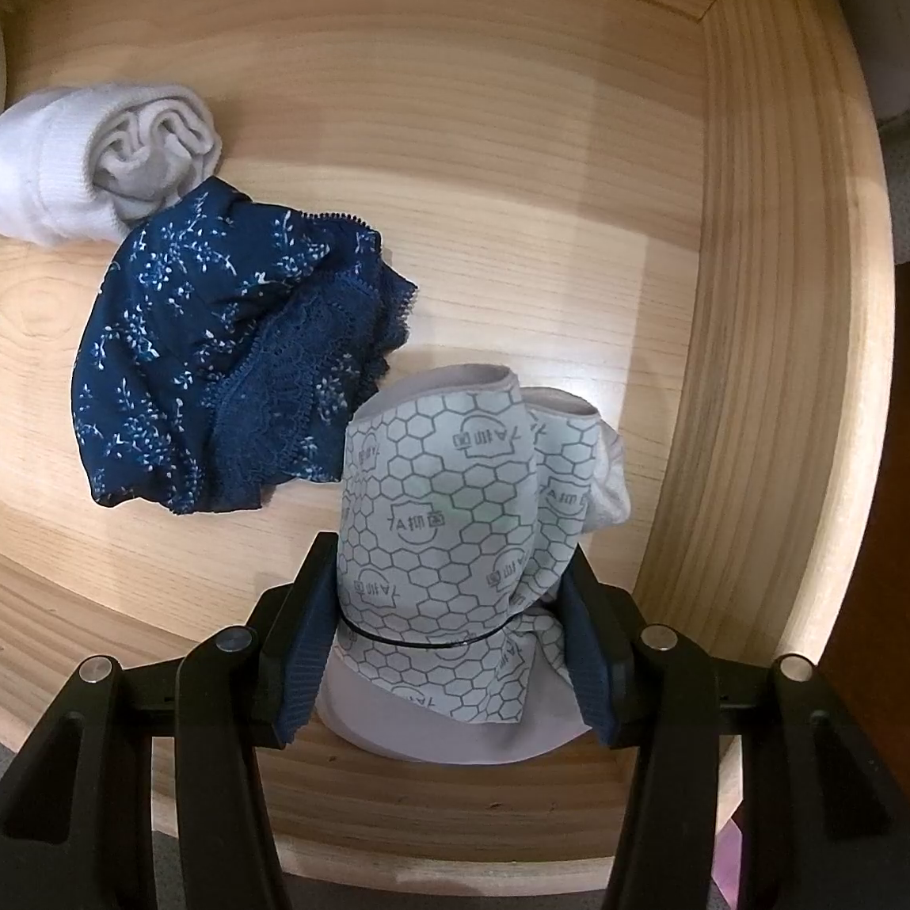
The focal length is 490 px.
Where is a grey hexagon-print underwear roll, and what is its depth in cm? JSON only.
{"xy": [466, 477], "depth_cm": 8.9}
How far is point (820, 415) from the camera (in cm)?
8.4
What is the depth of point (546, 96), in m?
0.142
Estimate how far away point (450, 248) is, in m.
0.145
